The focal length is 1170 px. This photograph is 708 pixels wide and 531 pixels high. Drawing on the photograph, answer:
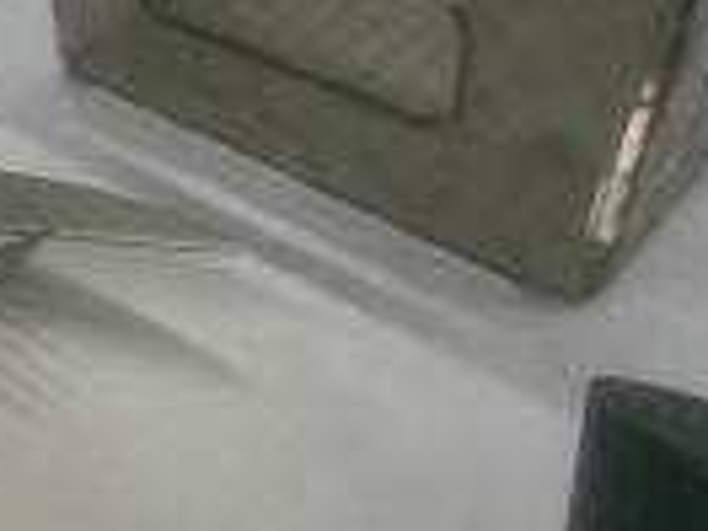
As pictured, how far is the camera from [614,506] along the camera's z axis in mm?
99

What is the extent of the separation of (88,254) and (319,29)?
71 millimetres

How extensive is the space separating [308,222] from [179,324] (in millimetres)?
42

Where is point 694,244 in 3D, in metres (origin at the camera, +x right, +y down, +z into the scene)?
(0.070, -0.004, 0.274)

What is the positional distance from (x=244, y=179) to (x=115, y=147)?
0.113 feet

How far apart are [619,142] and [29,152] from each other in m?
0.137

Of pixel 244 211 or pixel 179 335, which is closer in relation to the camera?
pixel 179 335

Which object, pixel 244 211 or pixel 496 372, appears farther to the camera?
pixel 244 211

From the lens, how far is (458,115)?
0.788 ft

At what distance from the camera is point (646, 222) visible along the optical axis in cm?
26.2

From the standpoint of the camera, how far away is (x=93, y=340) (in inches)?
9.45

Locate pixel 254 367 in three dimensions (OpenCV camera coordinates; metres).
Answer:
(-0.020, 0.021, 0.239)

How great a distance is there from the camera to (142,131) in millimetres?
292

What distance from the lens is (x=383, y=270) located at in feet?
0.860

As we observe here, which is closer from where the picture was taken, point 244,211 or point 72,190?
point 72,190

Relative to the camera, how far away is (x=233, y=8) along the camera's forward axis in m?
0.272

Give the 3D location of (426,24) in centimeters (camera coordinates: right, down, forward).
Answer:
(1.3, -5.0, 25.7)

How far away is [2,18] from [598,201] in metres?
0.178

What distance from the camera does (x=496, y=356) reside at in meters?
0.246

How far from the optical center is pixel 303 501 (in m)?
0.216

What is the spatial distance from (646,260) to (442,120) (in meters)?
0.058
